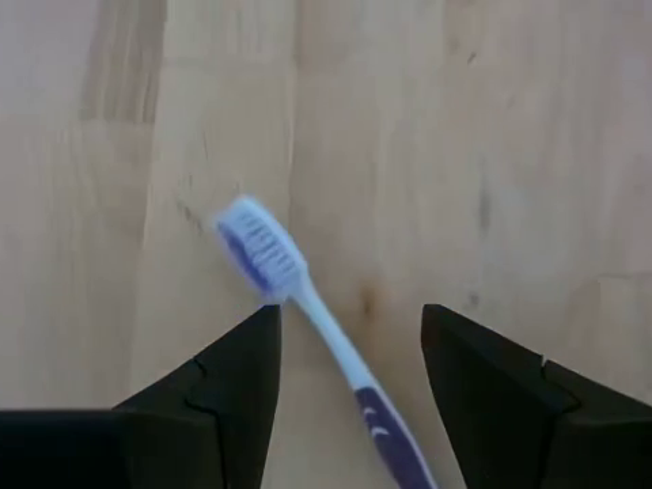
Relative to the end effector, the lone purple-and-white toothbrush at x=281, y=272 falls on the left.
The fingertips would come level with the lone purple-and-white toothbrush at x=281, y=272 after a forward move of 27 mm.
